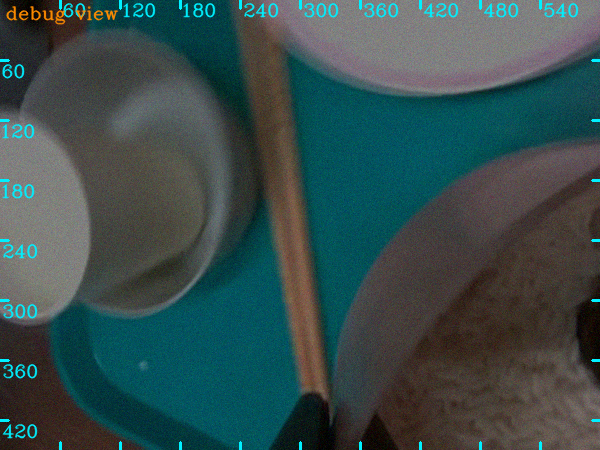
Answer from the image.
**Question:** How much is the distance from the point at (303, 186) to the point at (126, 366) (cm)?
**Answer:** 15.0 centimetres.

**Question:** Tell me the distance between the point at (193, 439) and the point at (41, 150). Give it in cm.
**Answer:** 17.1 centimetres.

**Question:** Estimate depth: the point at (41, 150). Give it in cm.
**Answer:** 18.7 centimetres.

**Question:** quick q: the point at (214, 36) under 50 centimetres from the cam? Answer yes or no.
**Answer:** Yes.

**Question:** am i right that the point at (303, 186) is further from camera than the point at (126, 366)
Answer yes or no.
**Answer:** No.

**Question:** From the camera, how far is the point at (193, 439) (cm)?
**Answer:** 28.1 centimetres.

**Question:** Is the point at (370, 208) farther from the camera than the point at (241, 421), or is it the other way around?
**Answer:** The point at (241, 421).

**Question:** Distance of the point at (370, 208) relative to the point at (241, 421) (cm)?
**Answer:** 13.2 centimetres.

